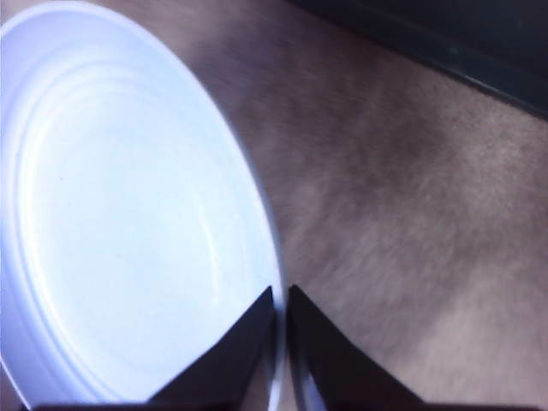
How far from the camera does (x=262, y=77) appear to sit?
21.1 centimetres

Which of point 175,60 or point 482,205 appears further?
point 482,205

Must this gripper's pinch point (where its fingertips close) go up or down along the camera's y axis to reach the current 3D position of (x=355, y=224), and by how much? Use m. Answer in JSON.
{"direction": "up", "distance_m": 0.020}

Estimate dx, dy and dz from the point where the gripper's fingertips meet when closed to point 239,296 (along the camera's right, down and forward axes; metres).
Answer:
(-0.016, 0.003, 0.013)

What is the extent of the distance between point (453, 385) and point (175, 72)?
0.168m

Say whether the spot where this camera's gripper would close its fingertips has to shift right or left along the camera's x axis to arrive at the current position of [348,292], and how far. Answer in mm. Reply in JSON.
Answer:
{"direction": "right", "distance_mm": 32}

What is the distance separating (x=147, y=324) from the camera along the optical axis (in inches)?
6.51

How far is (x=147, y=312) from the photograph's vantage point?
0.164 meters

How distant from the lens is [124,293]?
17.1cm

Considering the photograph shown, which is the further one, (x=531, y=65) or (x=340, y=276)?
(x=340, y=276)

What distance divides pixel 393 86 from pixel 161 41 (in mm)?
156

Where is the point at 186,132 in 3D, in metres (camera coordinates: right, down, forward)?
(-0.034, -0.026, 0.137)

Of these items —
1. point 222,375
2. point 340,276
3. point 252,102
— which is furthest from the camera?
point 252,102

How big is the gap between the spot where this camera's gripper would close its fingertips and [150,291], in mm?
68

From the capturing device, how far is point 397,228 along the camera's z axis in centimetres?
17.7

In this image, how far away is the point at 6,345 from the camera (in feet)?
0.639

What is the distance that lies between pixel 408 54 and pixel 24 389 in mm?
241

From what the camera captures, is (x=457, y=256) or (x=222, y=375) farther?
(x=457, y=256)

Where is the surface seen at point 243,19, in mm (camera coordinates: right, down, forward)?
(-21, -103, 215)

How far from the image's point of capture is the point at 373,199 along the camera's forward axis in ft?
0.598

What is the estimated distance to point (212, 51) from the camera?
22.7cm

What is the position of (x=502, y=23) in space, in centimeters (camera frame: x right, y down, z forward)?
(8.6, -7.0, 15.1)

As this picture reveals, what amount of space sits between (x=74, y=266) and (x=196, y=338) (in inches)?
3.19

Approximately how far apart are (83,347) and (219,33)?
0.184 metres

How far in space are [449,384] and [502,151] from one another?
10.1 cm

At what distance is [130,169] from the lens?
15.6cm

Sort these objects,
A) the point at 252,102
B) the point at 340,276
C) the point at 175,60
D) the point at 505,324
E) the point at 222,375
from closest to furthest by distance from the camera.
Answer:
1. the point at 222,375
2. the point at 175,60
3. the point at 505,324
4. the point at 340,276
5. the point at 252,102
